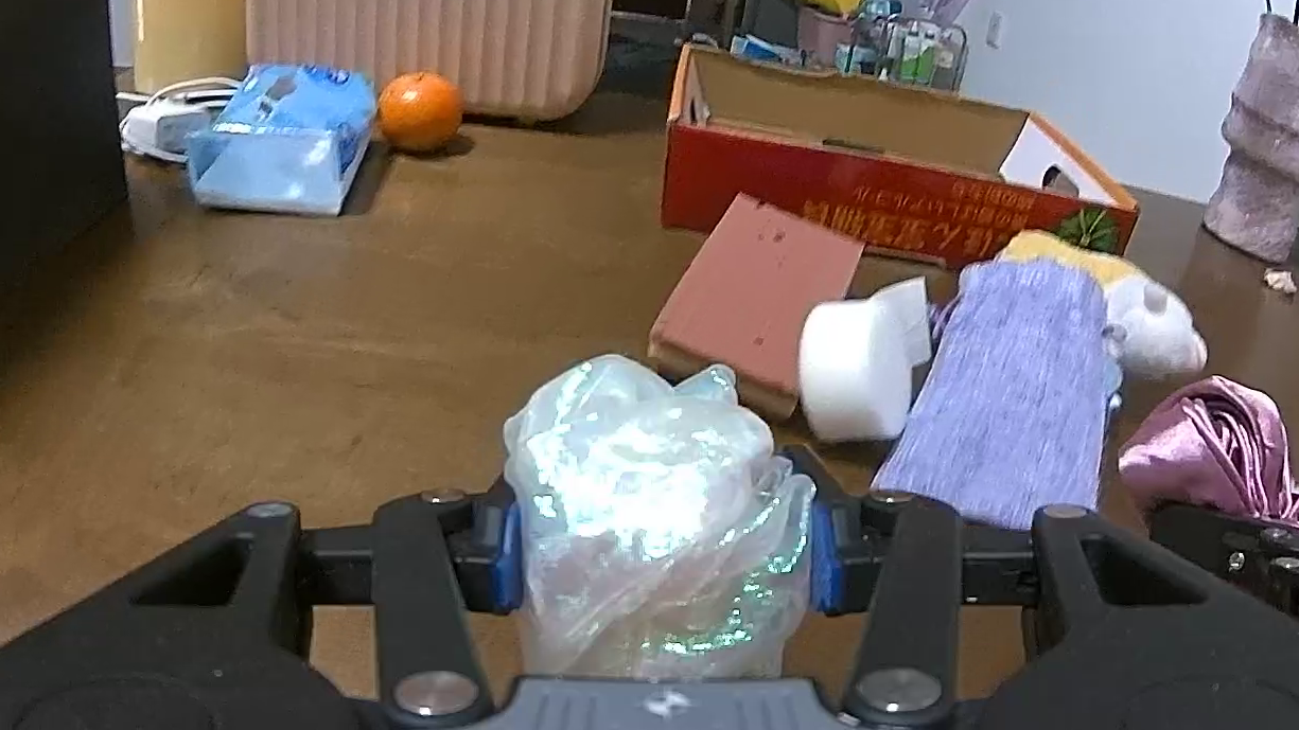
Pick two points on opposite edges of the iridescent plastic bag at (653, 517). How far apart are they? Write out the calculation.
True span ≈ 4.4 cm
Edge pixels: (522, 517), (809, 517)
Span in pixels = 809 - 522 = 287 px
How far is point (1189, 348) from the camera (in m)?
0.347
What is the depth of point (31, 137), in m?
0.326
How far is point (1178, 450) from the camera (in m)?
0.196
